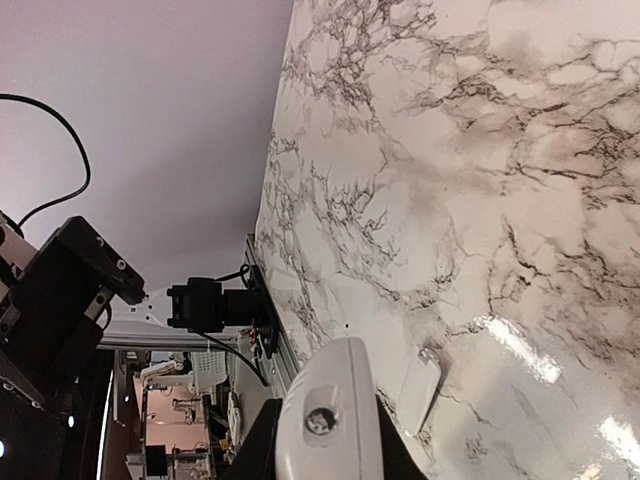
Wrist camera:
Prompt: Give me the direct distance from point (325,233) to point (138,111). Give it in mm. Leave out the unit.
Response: 472

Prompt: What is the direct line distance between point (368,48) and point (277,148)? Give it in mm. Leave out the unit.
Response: 299

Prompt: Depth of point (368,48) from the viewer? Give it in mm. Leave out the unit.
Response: 264

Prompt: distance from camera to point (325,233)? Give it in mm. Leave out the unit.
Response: 337

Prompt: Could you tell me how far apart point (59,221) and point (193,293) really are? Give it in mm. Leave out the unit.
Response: 379

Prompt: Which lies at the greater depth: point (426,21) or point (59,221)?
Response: point (59,221)

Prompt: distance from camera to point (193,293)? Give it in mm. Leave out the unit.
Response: 501

